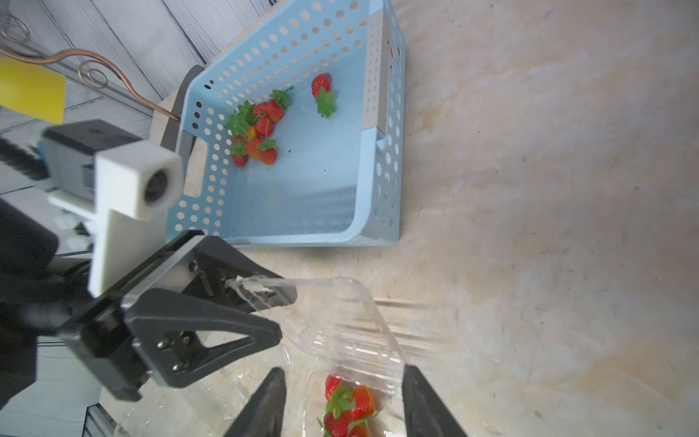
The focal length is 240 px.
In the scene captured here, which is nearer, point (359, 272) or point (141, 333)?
point (141, 333)

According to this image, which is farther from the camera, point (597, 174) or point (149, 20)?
point (149, 20)

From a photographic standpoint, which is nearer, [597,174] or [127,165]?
[127,165]

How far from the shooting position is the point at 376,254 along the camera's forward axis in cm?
22.0

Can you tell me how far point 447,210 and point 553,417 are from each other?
5.13 inches

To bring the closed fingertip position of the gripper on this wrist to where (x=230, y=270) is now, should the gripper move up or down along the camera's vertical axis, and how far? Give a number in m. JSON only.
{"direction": "up", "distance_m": 0.020}

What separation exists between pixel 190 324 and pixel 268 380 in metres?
0.08

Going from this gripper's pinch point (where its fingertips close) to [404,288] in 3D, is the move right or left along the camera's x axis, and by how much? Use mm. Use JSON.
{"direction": "right", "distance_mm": 47}

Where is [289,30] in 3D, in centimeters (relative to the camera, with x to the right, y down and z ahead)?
(-5.6, -18.5, 24.7)

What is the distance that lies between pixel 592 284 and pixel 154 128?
86.6 cm

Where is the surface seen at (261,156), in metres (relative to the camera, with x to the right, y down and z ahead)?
(-0.110, -0.085, 0.320)

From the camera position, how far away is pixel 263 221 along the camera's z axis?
0.31 m

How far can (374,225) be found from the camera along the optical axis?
0.16 metres

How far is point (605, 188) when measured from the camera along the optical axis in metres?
0.14

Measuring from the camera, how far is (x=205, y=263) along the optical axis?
177 mm

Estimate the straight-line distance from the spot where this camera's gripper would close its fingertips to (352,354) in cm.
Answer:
13.4

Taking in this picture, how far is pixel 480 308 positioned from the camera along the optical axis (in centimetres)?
16.9

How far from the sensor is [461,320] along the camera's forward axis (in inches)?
6.86

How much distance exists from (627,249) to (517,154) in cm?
7.7

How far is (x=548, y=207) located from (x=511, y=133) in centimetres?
5.5

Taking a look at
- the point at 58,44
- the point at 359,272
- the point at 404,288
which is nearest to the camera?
the point at 404,288

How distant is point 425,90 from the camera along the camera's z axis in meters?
0.22

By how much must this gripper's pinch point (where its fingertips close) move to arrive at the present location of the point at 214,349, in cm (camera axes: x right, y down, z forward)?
(-8.4, 2.3, 6.2)

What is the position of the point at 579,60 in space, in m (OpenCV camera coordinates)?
(0.153, -0.102, 0.161)

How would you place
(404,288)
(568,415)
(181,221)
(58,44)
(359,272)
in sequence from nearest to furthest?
(568,415) → (404,288) → (359,272) → (181,221) → (58,44)

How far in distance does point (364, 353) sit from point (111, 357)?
16.7 cm

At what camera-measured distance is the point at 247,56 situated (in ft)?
0.93
